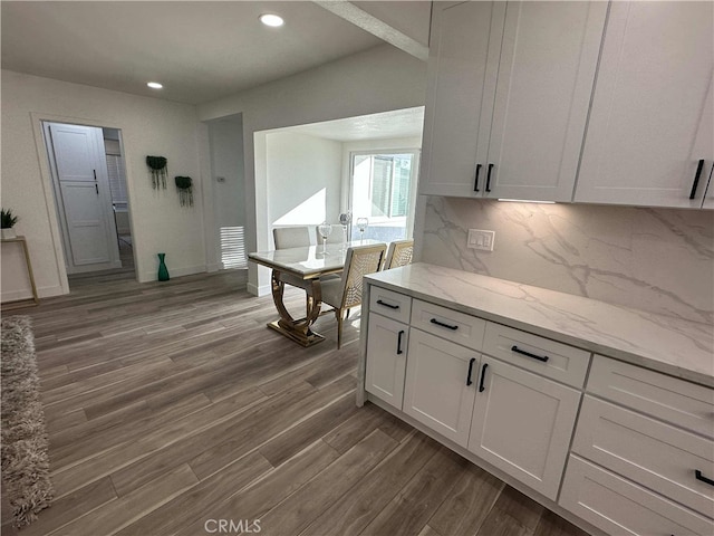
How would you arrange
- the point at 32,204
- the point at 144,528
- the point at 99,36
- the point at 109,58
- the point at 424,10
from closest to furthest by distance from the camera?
the point at 144,528
the point at 424,10
the point at 99,36
the point at 109,58
the point at 32,204

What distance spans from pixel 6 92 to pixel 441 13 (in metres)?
4.55

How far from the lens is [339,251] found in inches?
132

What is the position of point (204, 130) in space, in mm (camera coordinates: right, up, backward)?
(-2333, 2111, -4898)

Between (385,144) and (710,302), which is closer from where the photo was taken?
(710,302)

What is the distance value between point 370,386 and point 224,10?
8.53 feet

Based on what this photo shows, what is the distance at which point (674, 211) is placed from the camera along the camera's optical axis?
142 cm

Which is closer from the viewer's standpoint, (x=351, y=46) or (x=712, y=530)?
(x=712, y=530)

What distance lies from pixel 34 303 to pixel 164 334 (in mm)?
2054

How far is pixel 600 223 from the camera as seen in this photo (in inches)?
63.1

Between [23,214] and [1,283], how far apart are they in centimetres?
82

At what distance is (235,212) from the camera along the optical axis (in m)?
5.64

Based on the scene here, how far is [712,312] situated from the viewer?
138 cm

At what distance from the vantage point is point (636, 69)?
1251 millimetres

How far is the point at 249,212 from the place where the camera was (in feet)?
13.9

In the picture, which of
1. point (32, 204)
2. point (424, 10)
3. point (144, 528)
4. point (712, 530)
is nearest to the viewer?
point (712, 530)

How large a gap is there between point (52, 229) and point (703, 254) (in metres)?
5.81

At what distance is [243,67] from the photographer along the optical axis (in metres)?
3.04

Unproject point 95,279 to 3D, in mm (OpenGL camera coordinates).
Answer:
(-3903, -175, -4770)

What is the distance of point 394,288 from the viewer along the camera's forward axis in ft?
5.90

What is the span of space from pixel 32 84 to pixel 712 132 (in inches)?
222

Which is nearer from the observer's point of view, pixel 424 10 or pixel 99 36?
pixel 424 10

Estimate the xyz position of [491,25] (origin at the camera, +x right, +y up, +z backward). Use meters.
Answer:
(0.67, 1.21, -1.59)
